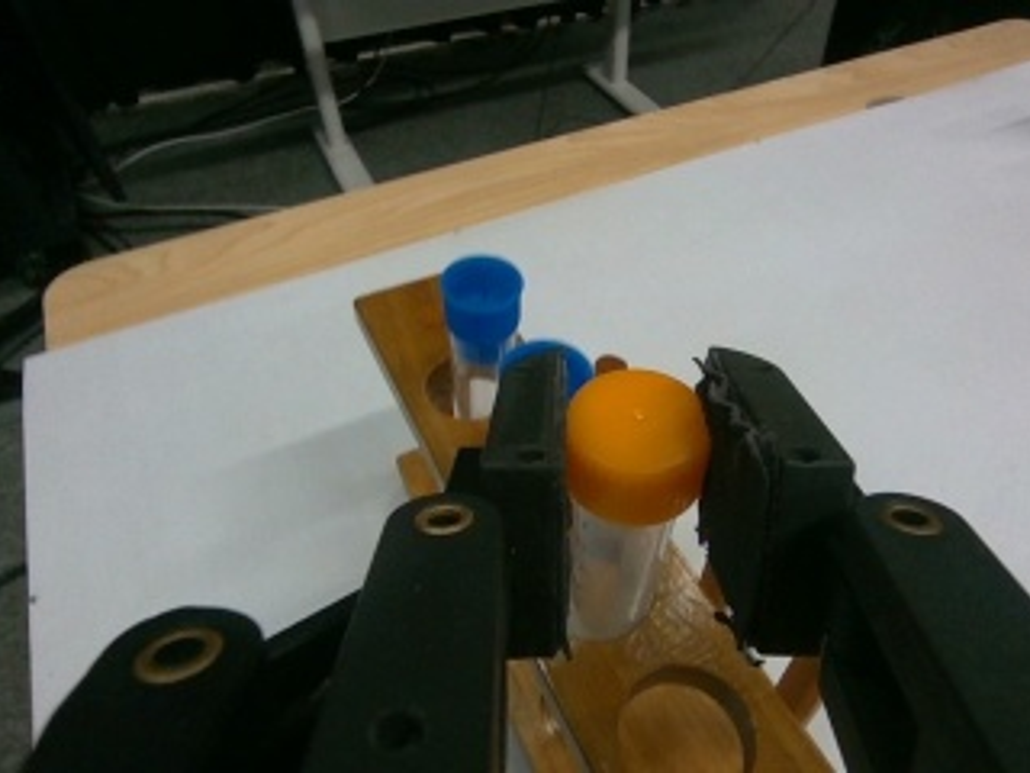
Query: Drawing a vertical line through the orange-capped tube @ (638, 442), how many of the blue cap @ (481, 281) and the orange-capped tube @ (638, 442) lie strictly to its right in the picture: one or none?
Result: none
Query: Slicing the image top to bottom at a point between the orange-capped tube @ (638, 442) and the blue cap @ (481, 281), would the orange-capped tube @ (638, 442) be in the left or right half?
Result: right
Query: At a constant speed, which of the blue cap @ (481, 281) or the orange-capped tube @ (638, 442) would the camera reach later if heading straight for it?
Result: the blue cap
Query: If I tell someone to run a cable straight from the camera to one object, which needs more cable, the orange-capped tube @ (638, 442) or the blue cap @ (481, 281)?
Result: the blue cap
